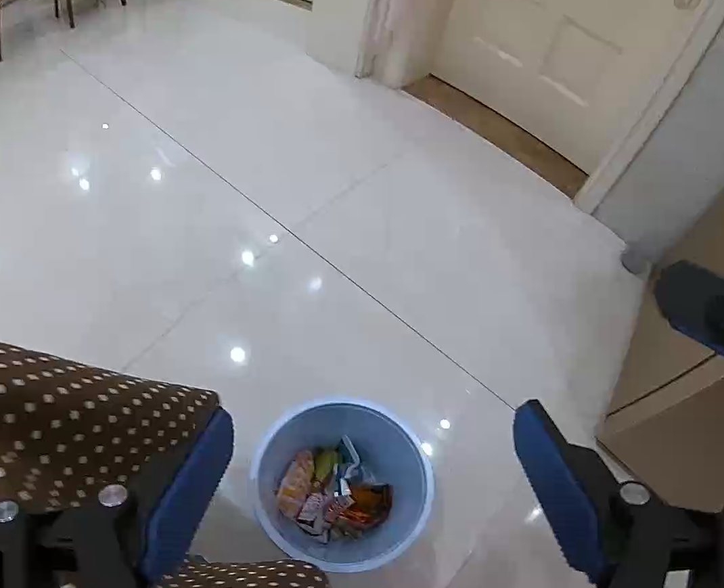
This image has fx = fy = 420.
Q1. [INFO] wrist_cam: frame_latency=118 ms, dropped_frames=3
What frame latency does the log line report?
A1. 118 ms

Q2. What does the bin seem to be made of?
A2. The bin seems to be made of plastic.

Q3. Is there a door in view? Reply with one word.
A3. Yes

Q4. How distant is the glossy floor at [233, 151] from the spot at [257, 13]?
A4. ~1259 millimetres

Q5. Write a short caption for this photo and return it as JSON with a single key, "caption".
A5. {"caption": "A round bin holding discarded wrappers on a shiny pale floor, with gripper fingers on either side"}

